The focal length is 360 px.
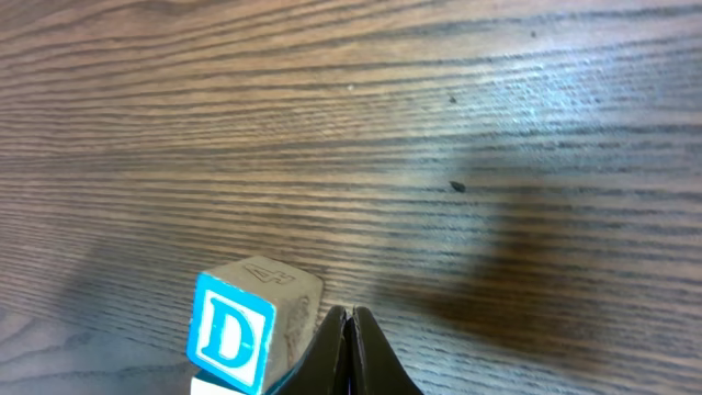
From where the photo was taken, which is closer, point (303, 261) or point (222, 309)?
point (222, 309)

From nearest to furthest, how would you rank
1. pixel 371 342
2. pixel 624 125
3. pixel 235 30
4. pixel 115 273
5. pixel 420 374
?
pixel 371 342, pixel 624 125, pixel 420 374, pixel 235 30, pixel 115 273

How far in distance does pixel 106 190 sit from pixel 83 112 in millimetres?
43

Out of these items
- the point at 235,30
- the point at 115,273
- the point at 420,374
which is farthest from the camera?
the point at 115,273

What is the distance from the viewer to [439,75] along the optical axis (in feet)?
0.359

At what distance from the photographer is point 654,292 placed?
0.296 ft

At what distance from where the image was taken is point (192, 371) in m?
0.153

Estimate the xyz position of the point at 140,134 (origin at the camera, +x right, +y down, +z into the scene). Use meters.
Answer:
(-0.095, -0.028, 0.162)

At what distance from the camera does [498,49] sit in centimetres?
10.3

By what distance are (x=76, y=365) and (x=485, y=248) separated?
21.4 centimetres

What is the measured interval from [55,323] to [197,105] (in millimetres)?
151

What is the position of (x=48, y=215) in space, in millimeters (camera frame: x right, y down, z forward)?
(-163, 11, 192)

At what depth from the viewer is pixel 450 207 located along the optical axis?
4.30 inches

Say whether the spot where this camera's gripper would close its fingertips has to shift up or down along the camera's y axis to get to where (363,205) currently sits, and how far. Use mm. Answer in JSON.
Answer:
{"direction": "up", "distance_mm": 32}

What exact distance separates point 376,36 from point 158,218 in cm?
12.1

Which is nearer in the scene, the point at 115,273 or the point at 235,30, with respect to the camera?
the point at 235,30

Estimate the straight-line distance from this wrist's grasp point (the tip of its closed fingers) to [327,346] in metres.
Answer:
0.026

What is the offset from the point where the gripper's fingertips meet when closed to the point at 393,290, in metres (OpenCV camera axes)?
(0.015, -0.004, 0.022)

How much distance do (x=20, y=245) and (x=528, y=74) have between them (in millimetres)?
268

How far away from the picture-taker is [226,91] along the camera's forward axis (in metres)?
0.142

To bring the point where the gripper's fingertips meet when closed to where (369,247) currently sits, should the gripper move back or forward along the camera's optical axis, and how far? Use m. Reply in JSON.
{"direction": "forward", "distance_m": 0.025}

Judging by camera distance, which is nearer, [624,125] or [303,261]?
[624,125]

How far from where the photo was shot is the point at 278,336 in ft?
0.339

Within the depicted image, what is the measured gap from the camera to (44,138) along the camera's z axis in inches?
7.53

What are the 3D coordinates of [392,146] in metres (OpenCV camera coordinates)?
(0.014, -0.016, 0.116)

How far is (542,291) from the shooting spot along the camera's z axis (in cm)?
10.0

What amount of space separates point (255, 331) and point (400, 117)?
0.079 m
